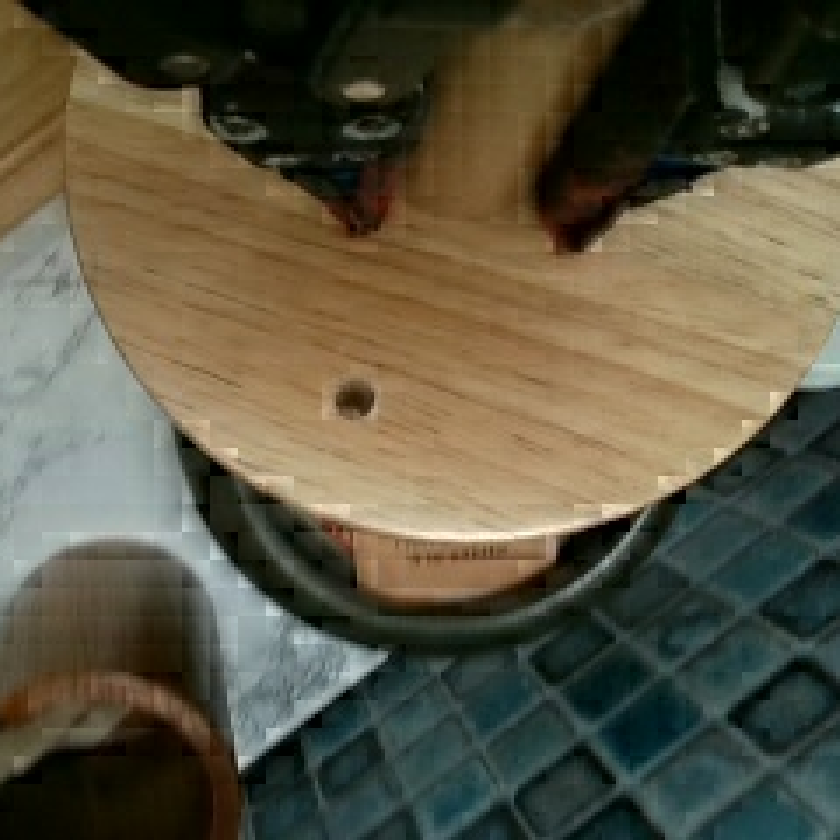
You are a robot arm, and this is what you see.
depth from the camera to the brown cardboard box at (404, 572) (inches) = 13.1
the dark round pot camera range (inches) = 12.5
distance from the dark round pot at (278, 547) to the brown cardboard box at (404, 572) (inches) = 1.7
